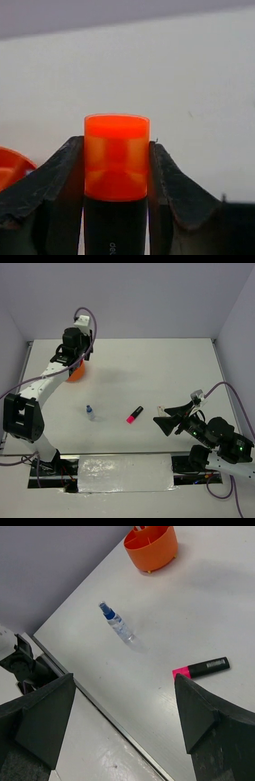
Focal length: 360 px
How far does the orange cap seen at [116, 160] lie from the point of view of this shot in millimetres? The orange cap seen at [116, 160] appears at a camera distance of 133 mm.
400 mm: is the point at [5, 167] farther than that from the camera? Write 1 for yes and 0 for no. 0
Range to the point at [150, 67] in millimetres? The distance between the lens and the point at [150, 67] is 431 mm.
